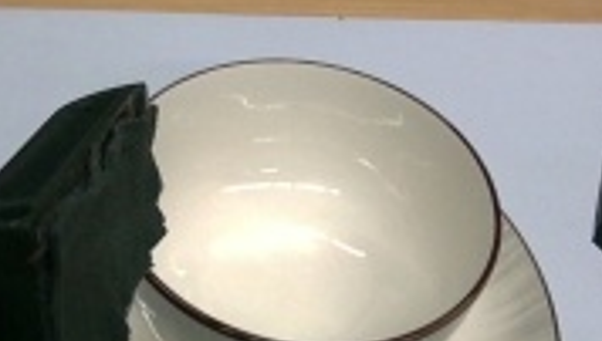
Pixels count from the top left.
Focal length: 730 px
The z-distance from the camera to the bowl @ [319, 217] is 29 centimetres.
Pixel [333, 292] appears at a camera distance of 27 centimetres.
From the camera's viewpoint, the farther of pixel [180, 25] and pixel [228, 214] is pixel [180, 25].
